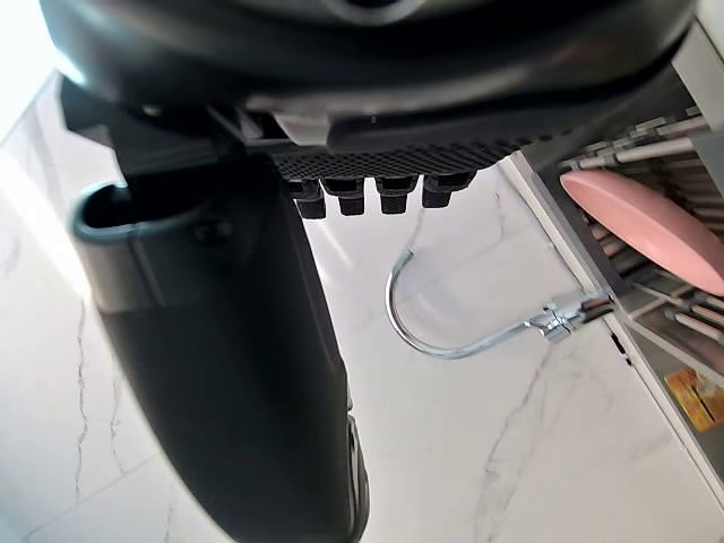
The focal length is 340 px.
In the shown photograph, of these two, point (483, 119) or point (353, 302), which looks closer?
point (483, 119)

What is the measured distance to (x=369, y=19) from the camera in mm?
45

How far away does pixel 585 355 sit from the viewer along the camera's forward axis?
2.052 ft

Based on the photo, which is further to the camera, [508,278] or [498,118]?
[508,278]

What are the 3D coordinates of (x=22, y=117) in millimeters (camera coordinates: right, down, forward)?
(-827, -379, 794)

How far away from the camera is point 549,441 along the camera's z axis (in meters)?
0.665

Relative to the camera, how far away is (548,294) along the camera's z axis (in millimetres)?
625

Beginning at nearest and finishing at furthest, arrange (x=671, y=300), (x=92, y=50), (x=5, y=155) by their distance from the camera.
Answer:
(x=92, y=50) < (x=671, y=300) < (x=5, y=155)

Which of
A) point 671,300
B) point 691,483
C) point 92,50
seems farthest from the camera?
point 691,483

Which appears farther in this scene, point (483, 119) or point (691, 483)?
point (691, 483)

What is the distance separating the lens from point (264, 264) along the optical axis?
0.055 m

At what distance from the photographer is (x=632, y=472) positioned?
64.4cm

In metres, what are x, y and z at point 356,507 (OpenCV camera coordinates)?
(-0.003, 0.057, 0.084)

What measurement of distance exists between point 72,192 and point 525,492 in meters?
1.210

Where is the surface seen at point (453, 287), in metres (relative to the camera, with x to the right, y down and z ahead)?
(0.163, 0.024, 0.657)

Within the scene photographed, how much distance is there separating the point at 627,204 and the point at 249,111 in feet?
1.200

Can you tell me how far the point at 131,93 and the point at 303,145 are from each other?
0.094 feet

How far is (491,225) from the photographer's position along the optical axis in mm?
625

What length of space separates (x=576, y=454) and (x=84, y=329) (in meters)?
1.159

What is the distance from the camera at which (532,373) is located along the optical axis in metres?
0.650

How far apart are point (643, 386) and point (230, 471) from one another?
0.773 meters

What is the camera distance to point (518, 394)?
2.170ft

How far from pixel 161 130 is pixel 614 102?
0.241ft
